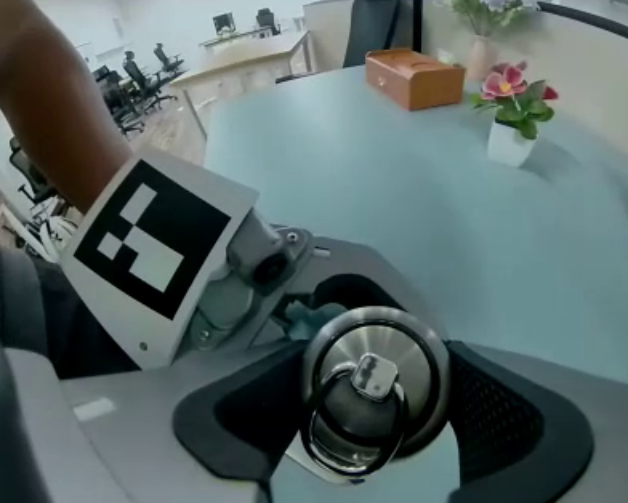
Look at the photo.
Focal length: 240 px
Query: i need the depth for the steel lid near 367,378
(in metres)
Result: approx. 0.076 m
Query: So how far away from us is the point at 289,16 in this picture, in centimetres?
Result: approx. 511.3 cm
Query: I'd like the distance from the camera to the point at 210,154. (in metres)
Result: approx. 0.478 m
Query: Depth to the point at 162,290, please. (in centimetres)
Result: approx. 10.1 cm
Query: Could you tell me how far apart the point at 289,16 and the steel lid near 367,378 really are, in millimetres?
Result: approx. 8315 mm
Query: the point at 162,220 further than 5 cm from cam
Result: yes
